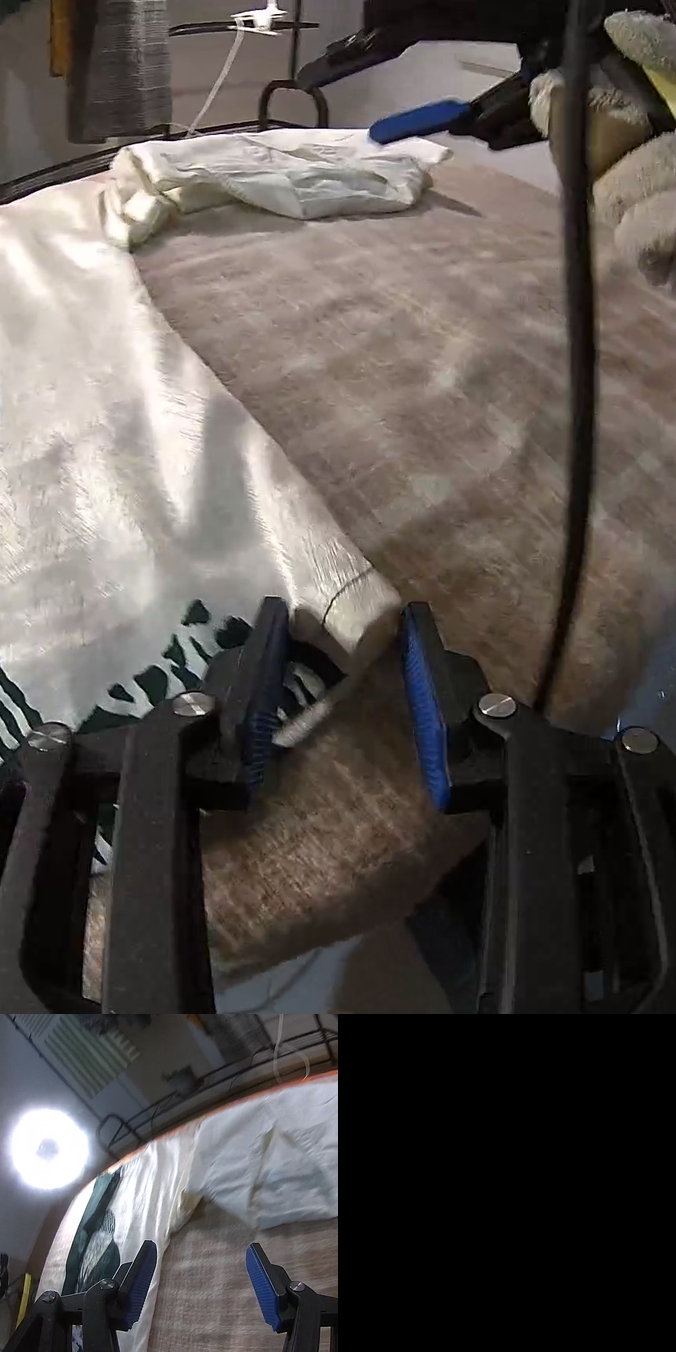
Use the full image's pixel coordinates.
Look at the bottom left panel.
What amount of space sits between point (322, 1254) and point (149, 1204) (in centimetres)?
31.2

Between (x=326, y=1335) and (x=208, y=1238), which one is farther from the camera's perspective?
(x=208, y=1238)

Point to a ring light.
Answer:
(49, 1149)

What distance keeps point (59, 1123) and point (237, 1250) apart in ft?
2.32

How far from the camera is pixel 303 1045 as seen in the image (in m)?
0.74

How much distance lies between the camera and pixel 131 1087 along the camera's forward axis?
142.4 centimetres

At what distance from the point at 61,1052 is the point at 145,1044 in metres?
0.55

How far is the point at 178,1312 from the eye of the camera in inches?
8.67

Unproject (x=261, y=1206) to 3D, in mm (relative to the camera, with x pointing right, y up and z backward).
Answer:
(105, -26, -221)

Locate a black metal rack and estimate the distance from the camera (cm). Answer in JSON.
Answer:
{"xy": [230, 1069], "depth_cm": 91.5}

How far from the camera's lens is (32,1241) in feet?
7.56

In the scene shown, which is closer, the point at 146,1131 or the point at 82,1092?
the point at 82,1092

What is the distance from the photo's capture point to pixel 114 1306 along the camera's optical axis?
7.1cm

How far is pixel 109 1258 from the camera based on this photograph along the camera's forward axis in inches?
14.90

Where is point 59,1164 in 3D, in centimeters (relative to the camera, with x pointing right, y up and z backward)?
(-42.1, 7.4, -72.1)

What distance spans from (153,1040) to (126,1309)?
55.55 inches

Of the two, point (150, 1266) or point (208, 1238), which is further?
point (208, 1238)

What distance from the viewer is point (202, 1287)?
22.3 centimetres

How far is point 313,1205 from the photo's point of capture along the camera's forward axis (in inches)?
7.24
